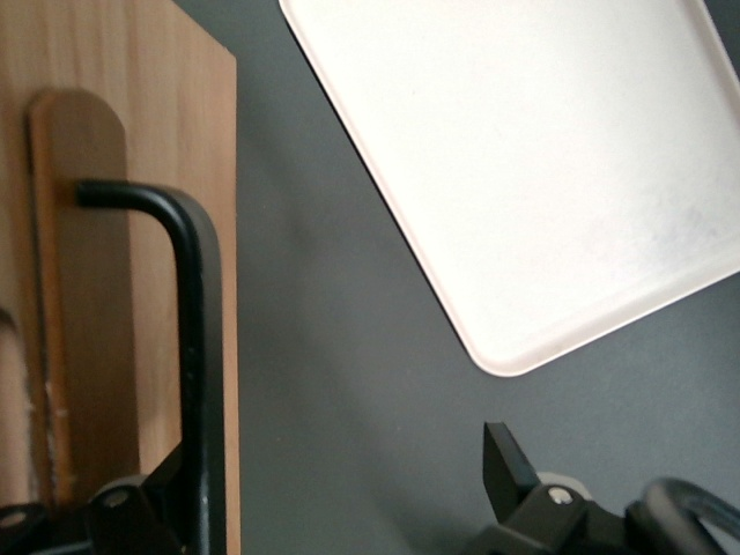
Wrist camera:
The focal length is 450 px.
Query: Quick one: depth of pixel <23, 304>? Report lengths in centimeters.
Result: Its depth is about 10.1cm.
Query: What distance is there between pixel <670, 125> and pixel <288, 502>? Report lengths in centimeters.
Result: Best guess: 46.9cm.
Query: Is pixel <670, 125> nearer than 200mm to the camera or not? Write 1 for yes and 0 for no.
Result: 0
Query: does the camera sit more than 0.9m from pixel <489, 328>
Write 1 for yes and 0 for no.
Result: 0
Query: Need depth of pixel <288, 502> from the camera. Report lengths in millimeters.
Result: Around 430mm.
